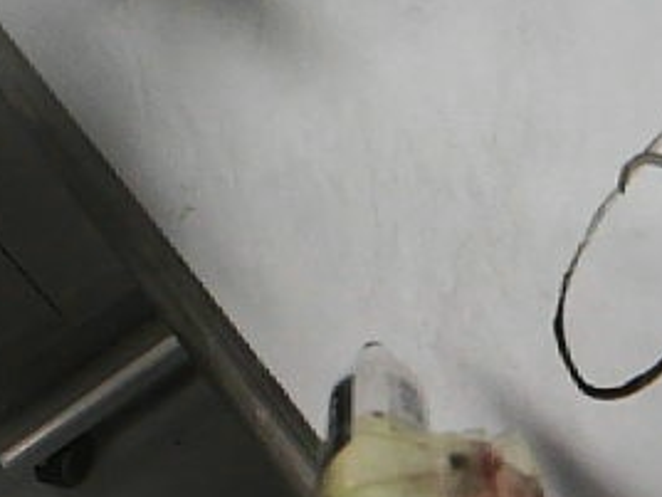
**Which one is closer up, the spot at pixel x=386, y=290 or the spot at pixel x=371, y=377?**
The spot at pixel x=371, y=377

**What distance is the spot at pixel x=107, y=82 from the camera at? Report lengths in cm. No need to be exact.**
Approximately 41 cm

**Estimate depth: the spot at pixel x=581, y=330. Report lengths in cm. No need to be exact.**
Approximately 25 cm

